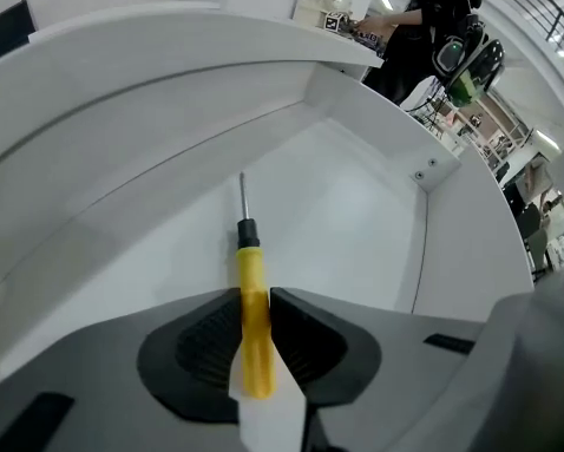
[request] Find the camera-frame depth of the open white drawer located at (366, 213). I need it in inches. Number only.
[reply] 7.7
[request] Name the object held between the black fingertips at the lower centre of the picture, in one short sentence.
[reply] It is a screwdriver with a yellow handle.
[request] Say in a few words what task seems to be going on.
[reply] Putting a tool in, or taking it from, a drawer
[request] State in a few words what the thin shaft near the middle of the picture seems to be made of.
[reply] Metal, probably steel
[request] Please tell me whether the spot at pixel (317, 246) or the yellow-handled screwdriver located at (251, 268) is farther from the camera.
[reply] spot at pixel (317, 246)
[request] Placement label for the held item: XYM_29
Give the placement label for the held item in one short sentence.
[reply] The placement label for the held item is XYM_29.
